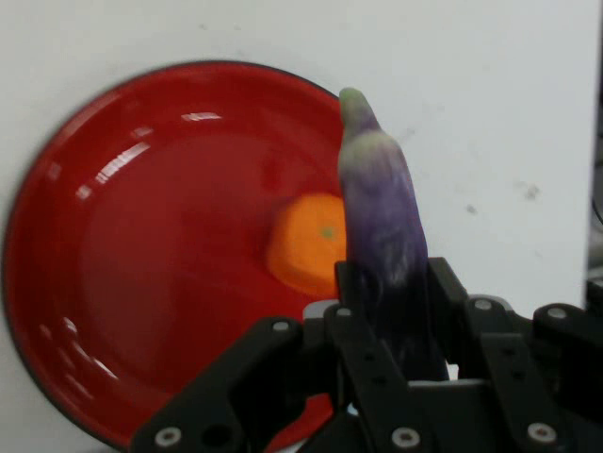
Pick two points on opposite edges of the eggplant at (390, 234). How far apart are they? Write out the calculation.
Real size ~ 2.6 cm
Endpoints: (347, 241), (422, 229)
Size in pixels = sqrt((422 - 347)**2 + (241 - 229)**2) = 76 px
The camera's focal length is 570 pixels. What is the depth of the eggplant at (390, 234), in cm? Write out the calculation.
Depth = focal length * real size / size in pixels = 570 * 2.6 / 76 = 19.5 cm
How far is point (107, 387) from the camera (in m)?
0.33
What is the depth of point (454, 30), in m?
0.42
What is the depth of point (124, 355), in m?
0.34
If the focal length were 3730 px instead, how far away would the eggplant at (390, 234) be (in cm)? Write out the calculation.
Depth = focal length * real size / size in pixels = 3730 * 2.6 / 76 = 127.6 cm
